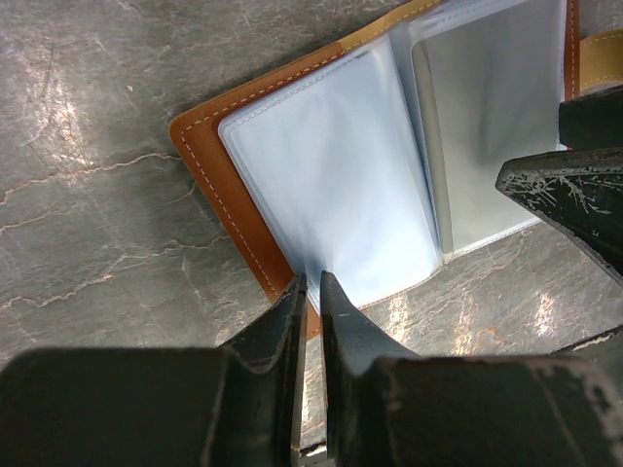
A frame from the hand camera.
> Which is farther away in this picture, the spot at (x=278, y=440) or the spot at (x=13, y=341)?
spot at (x=13, y=341)
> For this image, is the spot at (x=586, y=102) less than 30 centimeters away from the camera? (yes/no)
yes
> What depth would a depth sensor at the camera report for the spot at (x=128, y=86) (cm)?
10.6
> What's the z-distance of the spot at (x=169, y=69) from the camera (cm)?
10.8
